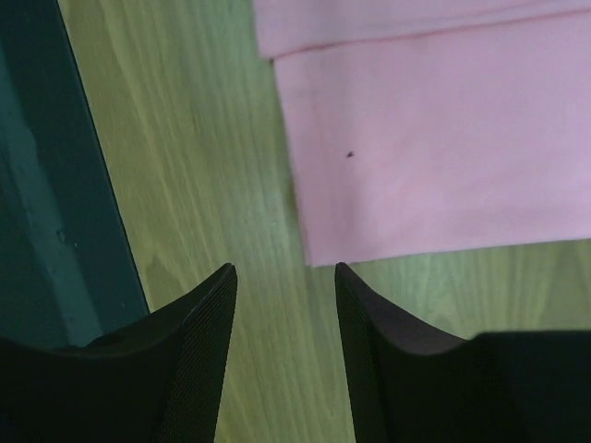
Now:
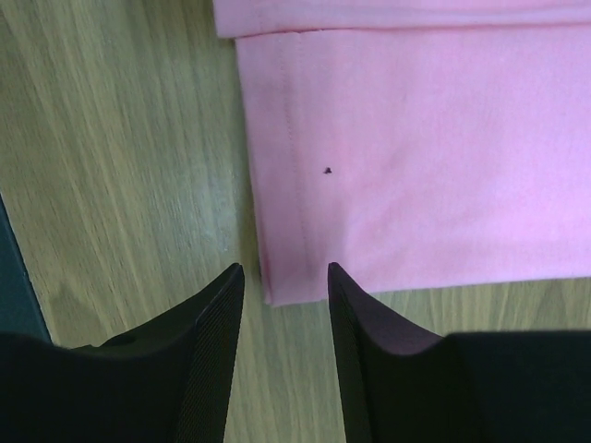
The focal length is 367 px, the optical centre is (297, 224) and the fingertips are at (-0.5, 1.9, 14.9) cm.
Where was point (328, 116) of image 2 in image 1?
[347, 111]
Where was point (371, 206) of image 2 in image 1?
[389, 182]
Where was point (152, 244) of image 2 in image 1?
[218, 221]
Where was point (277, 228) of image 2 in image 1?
[312, 203]
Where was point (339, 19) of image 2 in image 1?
[350, 35]
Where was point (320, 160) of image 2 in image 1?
[343, 146]
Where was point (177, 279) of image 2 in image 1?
[237, 249]
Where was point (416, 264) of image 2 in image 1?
[432, 230]
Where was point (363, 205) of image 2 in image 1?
[381, 181]
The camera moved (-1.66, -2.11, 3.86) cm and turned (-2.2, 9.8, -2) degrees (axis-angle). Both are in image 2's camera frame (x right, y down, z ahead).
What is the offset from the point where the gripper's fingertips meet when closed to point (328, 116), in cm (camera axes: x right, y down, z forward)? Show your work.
Match in image 1: (347, 111)
Lens distortion: small
Without the rotation = (347, 111) rotated by (2.2, -9.8, 2) degrees = (288, 97)
Disparity in x = 288 - 328 = -40 px
Pixels from centre = 288 - 297 = -9 px
Depth = (focal length * move right - pixels from centre * move ahead) / disparity = (367 * (-1.66) - (-9) * 3.86) / (-40) = (-609.22 - (-34.74)) / (-40) = -574.48 / (-40) = 14.4 cm
Right of the camera = (x - centre x) * depth / focal length = (328 - 297) * 14.4 / 367 = 1.2 cm
Down from the camera = (y - centre y) * depth / focal length = (116 - 224) * 14.4 / 367 = -4.2 cm
Offset = (right, down, depth) - fingertips = (1.2, -4.2, 14.4) - (-0.5, 1.9, 14.9) = (1.7, -6.1, -0.5) cm
Between the fingers? no
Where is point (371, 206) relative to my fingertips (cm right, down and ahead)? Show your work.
Match in image 1: (389, 182)
Lens distortion: small
Without the rotation = (389, 182) rotated by (2.2, -9.8, 2) degrees = (326, 171)
Disparity in x = 326 - 371 = -45 px
Pixels from centre = 326 - 297 = 29 px
Depth = (focal length * move right - pixels from centre * move ahead) / disparity = (367 * (-1.66) - 29 * 3.86) / (-45) = (-609.22 - 111.94) / (-45) = -721.16 / (-45) = 16.0 cm
Right of the camera = (x - centre x) * depth / focal length = (371 - 297) * 16.0 / 367 = 3.2 cm
Down from the camera = (y - centre y) * depth / focal length = (206 - 224) * 16.0 / 367 = -0.8 cm
Offset = (right, down, depth) - fingertips = (3.2, -0.8, 16.0) - (-0.5, 1.9, 14.9) = (3.7, -2.7, 1.1) cm
Between the fingers? no
